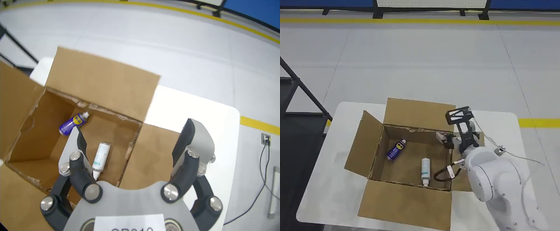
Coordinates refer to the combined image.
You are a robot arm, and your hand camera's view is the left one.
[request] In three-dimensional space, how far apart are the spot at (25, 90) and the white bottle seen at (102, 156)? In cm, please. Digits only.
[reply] 28
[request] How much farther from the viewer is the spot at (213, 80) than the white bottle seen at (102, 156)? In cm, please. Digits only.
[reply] 85
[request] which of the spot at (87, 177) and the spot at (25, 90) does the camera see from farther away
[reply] spot at (25, 90)
